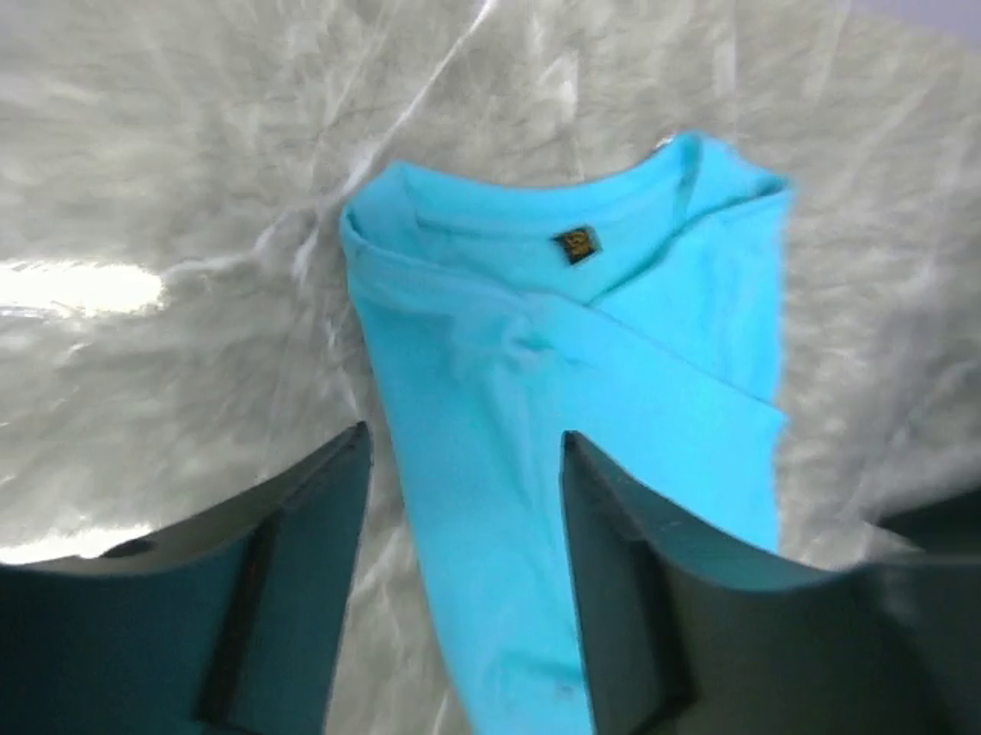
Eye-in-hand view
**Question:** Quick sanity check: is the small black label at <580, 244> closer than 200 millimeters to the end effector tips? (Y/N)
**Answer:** Y.

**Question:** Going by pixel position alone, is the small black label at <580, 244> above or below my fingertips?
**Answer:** In the 2D image, the small black label at <580, 244> is above the fingertips.

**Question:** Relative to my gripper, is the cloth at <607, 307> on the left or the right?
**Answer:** Right.

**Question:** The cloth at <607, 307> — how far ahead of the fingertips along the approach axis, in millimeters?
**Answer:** About 134 millimeters along the axis.

